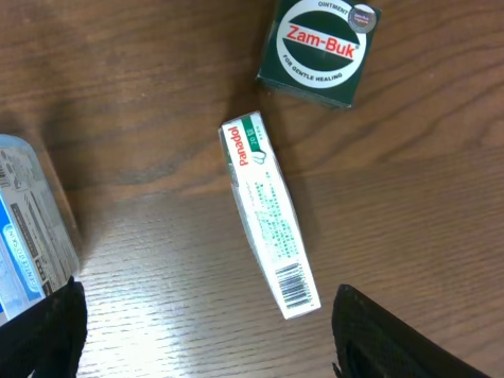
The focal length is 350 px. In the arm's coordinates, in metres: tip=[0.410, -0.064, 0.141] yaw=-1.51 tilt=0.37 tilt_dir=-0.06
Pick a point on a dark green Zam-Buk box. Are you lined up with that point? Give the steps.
Dark green Zam-Buk box: pixel (317, 49)
Going straight down, the gripper lands at: (200, 221)
Offset right in the picture ≈ 0.071 m
Offset up in the picture ≈ 0.112 m
Picture right, in the arm's axes = (cos(yaw), sin(yaw)) = (cos(-1.51), sin(-1.51)) = (0.061, -0.998)
Picture up, in the arm's axes = (-sin(yaw), cos(yaw)) = (0.998, 0.061)
Move = offset right · picture right + offset up · picture up = 0.071 · (0.061, -0.998) + 0.112 · (0.998, 0.061) = (0.116, -0.064) m
Target = tip + move = (0.410, -0.064) + (0.116, -0.064) = (0.526, -0.128) m
Distance to move = √(0.116² + (-0.064)²) = 0.132 m
Lined up (within 0.02 m)? 0.132 ≥ 0.02, so no
